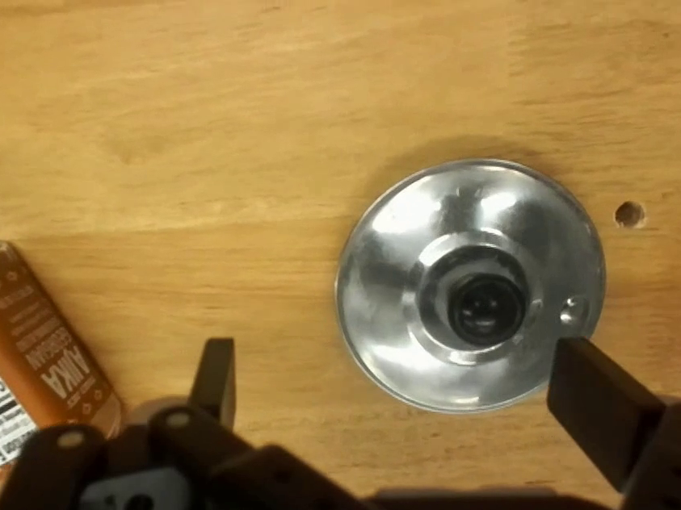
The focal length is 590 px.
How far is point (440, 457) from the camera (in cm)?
24.4
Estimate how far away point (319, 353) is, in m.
0.234
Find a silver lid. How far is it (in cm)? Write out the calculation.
Pixel: (470, 279)
Opposite edges: (377, 382), (559, 184)
Apparent size = √((559 - 377)² + (382 - 184)²) = 269 px
Real size ≈ 9.3 cm
Depth = focal length · real size / apparent size = 590 · 9.3 / 269 = 20.4 cm
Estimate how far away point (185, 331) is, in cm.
23.5
